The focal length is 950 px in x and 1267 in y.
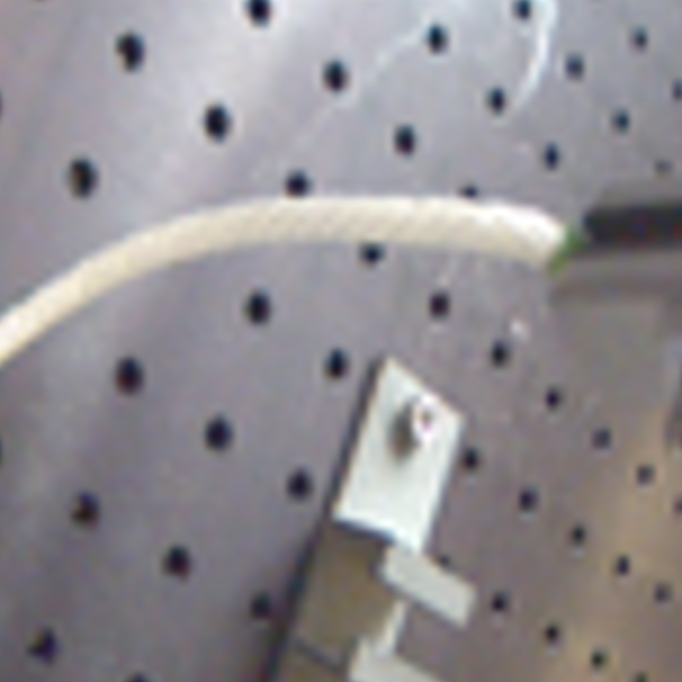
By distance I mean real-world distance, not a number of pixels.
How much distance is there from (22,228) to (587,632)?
0.657 ft

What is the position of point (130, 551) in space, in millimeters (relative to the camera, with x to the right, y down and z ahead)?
(-48, 36, 211)

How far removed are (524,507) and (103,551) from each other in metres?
0.134

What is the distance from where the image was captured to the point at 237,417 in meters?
0.225

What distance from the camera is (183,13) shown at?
21.4 cm

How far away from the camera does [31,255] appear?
196mm

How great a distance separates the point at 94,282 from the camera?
17.4 cm

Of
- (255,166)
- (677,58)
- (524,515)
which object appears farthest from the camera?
(677,58)

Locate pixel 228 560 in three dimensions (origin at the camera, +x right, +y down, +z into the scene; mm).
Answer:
(-27, 40, 225)

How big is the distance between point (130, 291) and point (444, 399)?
9.3 cm

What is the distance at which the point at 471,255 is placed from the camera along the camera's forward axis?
0.264 metres

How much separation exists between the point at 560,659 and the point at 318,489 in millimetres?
102

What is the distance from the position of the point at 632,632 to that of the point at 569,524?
0.153 ft

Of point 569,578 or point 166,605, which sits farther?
point 569,578

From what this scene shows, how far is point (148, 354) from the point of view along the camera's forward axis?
21.2 centimetres

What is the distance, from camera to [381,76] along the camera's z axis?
245mm

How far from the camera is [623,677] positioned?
306mm

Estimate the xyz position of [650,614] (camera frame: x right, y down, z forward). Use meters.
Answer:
(0.107, 0.073, 0.313)

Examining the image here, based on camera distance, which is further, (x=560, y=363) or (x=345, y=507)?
(x=560, y=363)

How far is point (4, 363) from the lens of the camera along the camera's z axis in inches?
7.64

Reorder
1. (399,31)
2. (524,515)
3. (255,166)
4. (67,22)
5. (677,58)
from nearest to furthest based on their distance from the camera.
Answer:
(67,22) → (255,166) → (399,31) → (524,515) → (677,58)

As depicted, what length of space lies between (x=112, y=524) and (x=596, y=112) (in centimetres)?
17.9
